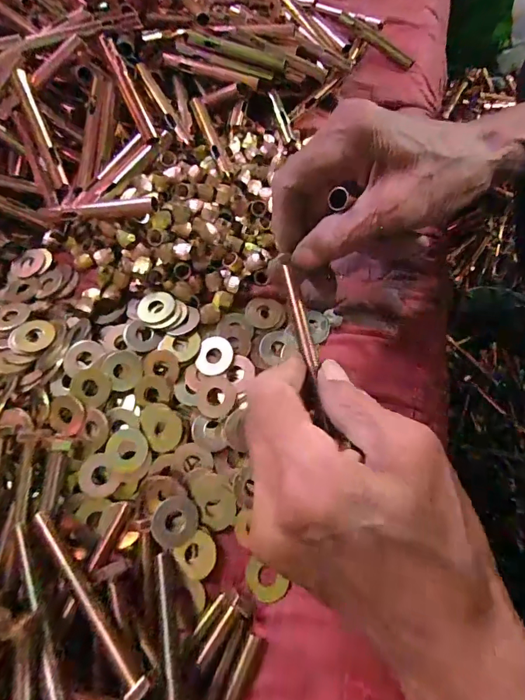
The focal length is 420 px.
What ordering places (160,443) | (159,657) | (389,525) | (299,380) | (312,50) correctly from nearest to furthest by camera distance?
(389,525) < (299,380) < (159,657) < (160,443) < (312,50)

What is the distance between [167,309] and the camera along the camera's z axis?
0.29m

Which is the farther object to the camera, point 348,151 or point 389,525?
point 348,151

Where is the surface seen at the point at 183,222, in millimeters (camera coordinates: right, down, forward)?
(-54, -94, 292)

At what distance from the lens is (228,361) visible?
27.9 centimetres

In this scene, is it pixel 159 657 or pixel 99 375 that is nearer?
pixel 159 657

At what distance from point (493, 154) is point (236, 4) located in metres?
0.31

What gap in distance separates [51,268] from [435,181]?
0.932ft

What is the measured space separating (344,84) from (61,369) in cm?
33.0

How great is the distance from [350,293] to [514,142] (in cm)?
13.7

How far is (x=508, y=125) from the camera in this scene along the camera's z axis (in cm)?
19.9

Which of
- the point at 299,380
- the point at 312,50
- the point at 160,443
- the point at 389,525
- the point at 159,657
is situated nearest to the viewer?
the point at 389,525

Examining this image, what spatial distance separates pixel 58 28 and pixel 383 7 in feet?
0.99

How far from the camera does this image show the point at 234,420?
274mm

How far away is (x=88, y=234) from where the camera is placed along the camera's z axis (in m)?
0.32

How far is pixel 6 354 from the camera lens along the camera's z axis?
30.0 cm

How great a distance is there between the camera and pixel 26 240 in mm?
334

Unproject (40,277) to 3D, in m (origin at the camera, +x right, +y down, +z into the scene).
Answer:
(-0.164, -0.059, 0.327)

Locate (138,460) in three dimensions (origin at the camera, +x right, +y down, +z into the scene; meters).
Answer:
(-0.071, 0.060, 0.274)

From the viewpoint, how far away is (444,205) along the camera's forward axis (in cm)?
19.8

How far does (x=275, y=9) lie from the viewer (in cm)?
33.7

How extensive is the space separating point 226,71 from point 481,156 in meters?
0.23

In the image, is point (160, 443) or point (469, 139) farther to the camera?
point (160, 443)
